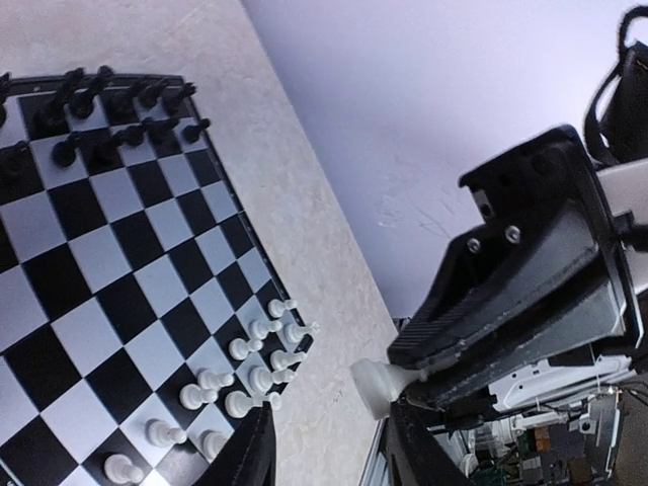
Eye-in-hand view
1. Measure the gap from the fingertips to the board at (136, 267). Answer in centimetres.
15.7 cm
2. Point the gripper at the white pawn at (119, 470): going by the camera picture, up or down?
Down
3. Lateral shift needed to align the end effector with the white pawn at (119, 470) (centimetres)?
Left 10.1 cm
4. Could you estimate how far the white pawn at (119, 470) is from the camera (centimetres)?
12.9 cm
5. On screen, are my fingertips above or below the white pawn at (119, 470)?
Above
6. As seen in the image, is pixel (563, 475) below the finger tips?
Yes
